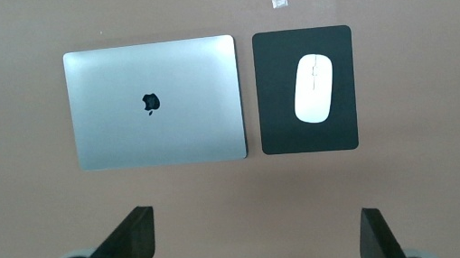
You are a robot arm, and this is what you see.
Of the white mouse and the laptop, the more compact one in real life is the white mouse.
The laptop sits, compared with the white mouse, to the left in the photo.
